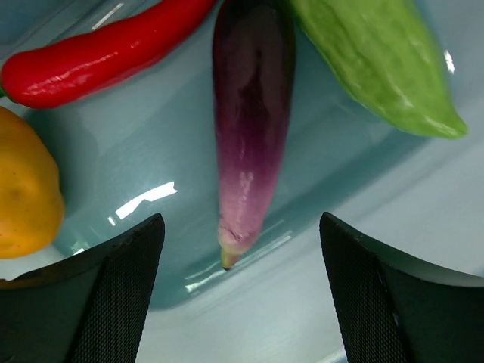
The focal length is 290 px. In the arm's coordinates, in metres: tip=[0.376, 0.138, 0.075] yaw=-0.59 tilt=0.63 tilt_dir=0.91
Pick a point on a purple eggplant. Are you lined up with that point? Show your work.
Purple eggplant: pixel (249, 128)
Going straight down, the gripper lands at: (235, 199)
Error right in the image ≈ 0.009 m
Error up in the image ≈ 0.041 m
Image right, in the arm's axes = (cos(yaw), sin(yaw)) = (cos(-0.59), sin(-0.59)) = (0.831, -0.556)
Image up, in the arm's axes = (-sin(yaw), cos(yaw)) = (0.556, 0.831)
Move = error right × image right + error up × image up = 0.009 × (0.831, -0.556) + 0.041 × (0.556, 0.831) = (0.030, 0.029) m
New position = tip + move = (0.376, 0.138) + (0.030, 0.029) = (0.406, 0.167) m
Distance to move = √(0.030² + 0.029²) = 0.042 m
Lined up (within 0.02 m)? 0.042 ≥ 0.02, so no
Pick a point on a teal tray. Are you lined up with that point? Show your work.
Teal tray: pixel (151, 151)
Going straight down, the gripper lands at: (235, 199)
Error right in the image ≈ -0.053 m
Error up in the image ≈ 0.023 m
Image right, in the arm's axes = (cos(yaw), sin(yaw)) = (cos(-0.59), sin(-0.59)) = (0.831, -0.556)
Image up, in the arm's axes = (-sin(yaw), cos(yaw)) = (0.556, 0.831)
Move = error right × image right + error up × image up = -0.053 × (0.831, -0.556) + 0.023 × (0.556, 0.831) = (-0.031, 0.049) m
New position = tip + move = (0.376, 0.138) + (-0.031, 0.049) = (0.345, 0.187) m
Distance to move = √((-0.031)² + 0.049²) = 0.058 m
Lined up (within 0.02 m)? 0.058 ≥ 0.02, so no
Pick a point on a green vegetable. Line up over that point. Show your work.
Green vegetable: pixel (378, 60)
Going straight down, the gripper lands at: (235, 199)
Error right in the image ≈ 0.073 m
Error up in the image ≈ 0.074 m
Image right, in the arm's axes = (cos(yaw), sin(yaw)) = (cos(-0.59), sin(-0.59)) = (0.831, -0.556)
Image up, in the arm's axes = (-sin(yaw), cos(yaw)) = (0.556, 0.831)
Move = error right × image right + error up × image up = 0.073 × (0.831, -0.556) + 0.074 × (0.556, 0.831) = (0.102, 0.021) m
New position = tip + move = (0.376, 0.138) + (0.102, 0.021) = (0.478, 0.159) m
Distance to move = √(0.102² + 0.021²) = 0.104 m
Lined up already (within 0.02 m)? 0.104 ≥ 0.02, so no
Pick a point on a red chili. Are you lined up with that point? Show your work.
Red chili: pixel (98, 53)
Going straight down, the gripper lands at: (235, 199)
Error right in the image ≈ -0.069 m
Error up in the image ≈ 0.080 m
Image right, in the arm's axes = (cos(yaw), sin(yaw)) = (cos(-0.59), sin(-0.59)) = (0.831, -0.556)
Image up, in the arm's axes = (-sin(yaw), cos(yaw)) = (0.556, 0.831)
Move = error right × image right + error up × image up = -0.069 × (0.831, -0.556) + 0.080 × (0.556, 0.831) = (-0.013, 0.105) m
New position = tip + move = (0.376, 0.138) + (-0.013, 0.105) = (0.363, 0.243) m
Distance to move = √((-0.013)² + 0.105²) = 0.106 m
Lined up (within 0.02 m)? 0.106 ≥ 0.02, so no
